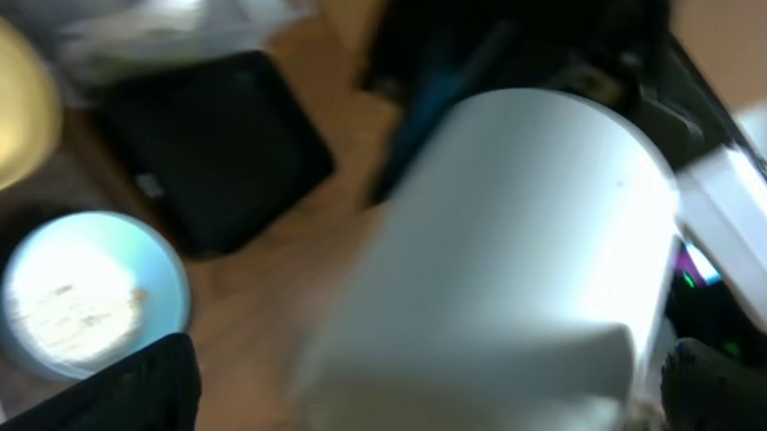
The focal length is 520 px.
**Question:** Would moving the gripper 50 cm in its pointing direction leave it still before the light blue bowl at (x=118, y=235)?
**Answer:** no

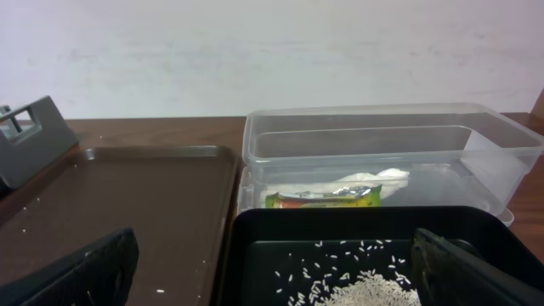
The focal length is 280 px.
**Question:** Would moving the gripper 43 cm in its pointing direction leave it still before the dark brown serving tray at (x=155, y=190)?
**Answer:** no

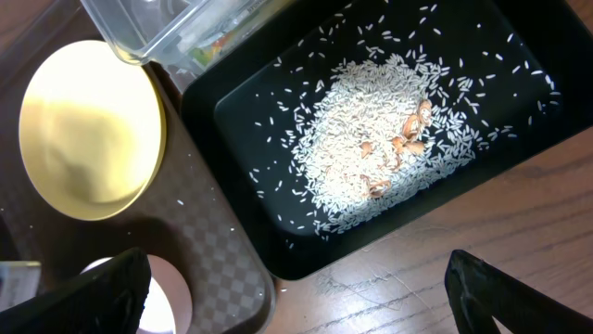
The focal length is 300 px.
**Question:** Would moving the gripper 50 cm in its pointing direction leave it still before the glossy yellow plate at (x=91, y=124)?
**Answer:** no

